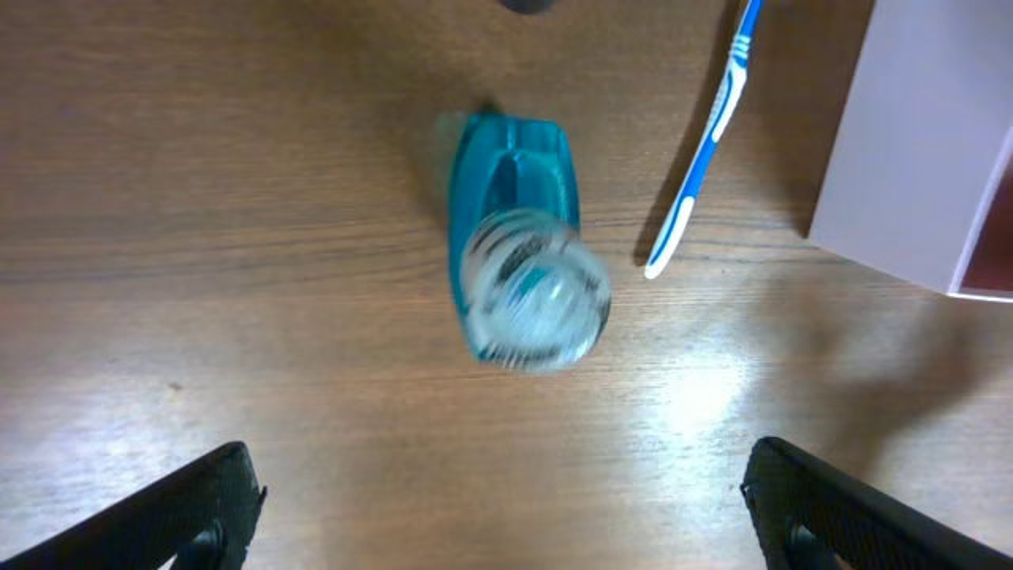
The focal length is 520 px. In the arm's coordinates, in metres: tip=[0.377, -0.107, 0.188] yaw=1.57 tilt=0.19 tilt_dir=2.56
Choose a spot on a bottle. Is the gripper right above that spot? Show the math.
Bottle: pixel (529, 279)
Spot straight below the gripper: (468, 243)
Offset right in the image ~ 0.007 m
Offset up in the image ~ 0.030 m (as if seen from straight overhead; perspective puts the point's pixel below the landing spot)
Image right, in the arm's axes = (cos(yaw), sin(yaw)) = (cos(1.57), sin(1.57)) = (0.001, 1.000)
Image up, in the arm's axes = (-sin(yaw), cos(yaw)) = (-1.000, 0.001)
Move = offset right * image right + offset up * image up = 0.007 * (0.001, 1.000) + 0.030 * (-1.000, 0.001) = (-0.030, 0.007) m
New position = tip + move = (0.377, -0.107) + (-0.030, 0.007) = (0.347, -0.100) m
Distance to move = sqrt((-0.030)**2 + 0.007**2) = 0.031 m
Lined up (within 0.02 m)? 0.031 >= 0.02, so no
